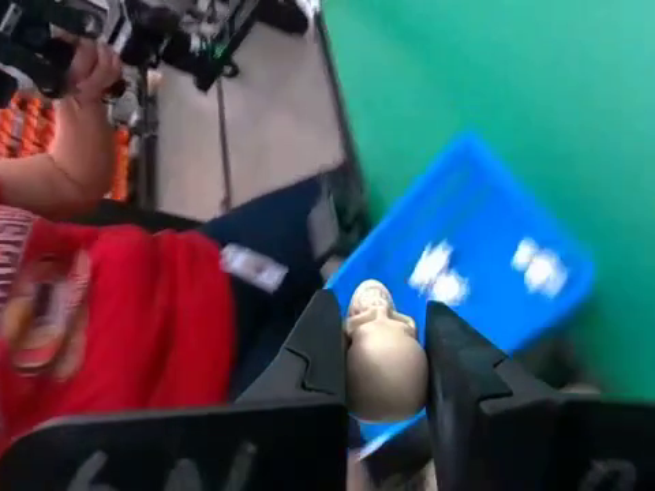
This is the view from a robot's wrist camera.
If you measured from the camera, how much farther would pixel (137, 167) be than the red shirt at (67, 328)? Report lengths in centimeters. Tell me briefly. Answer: It's 272.3 centimetres farther away.
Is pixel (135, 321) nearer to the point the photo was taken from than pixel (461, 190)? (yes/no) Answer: No
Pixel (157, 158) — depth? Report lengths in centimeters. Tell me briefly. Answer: I'd say 325.8 centimetres.
